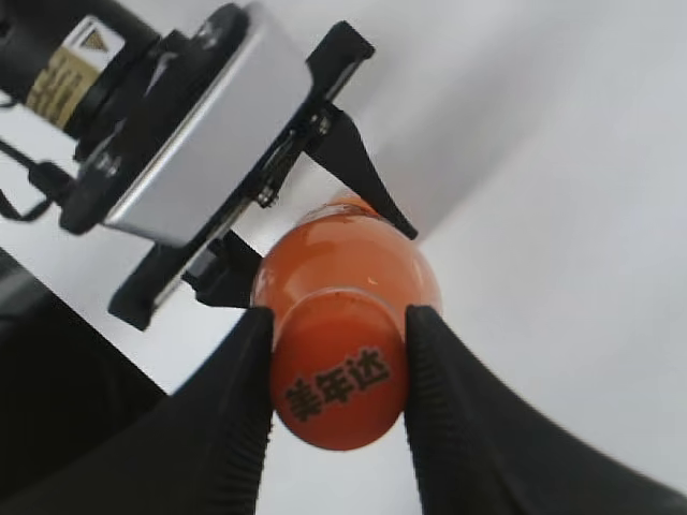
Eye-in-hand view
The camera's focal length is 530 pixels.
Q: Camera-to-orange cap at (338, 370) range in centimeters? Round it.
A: 11
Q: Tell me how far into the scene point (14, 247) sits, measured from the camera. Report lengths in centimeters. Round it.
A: 36
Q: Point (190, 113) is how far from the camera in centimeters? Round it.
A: 14
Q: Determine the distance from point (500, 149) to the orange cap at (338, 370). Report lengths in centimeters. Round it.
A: 26
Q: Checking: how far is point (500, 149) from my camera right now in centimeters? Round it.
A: 33
